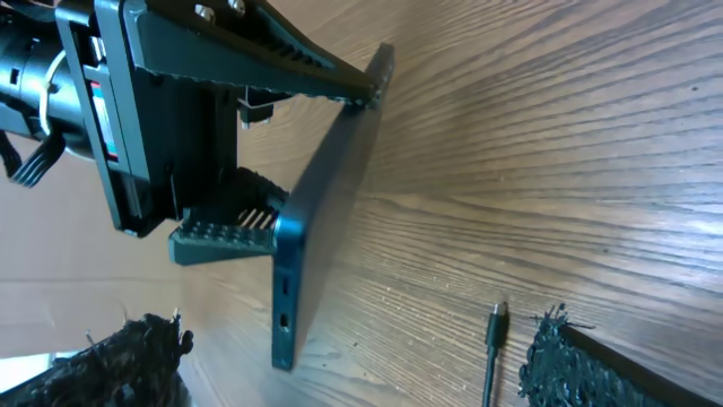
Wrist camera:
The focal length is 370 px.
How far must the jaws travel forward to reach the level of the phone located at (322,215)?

About 0.8 inches

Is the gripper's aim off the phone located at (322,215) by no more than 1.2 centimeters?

No

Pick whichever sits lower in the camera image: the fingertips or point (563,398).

Point (563,398)

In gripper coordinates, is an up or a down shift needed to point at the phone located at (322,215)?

Up

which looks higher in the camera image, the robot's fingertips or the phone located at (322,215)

The phone located at (322,215)

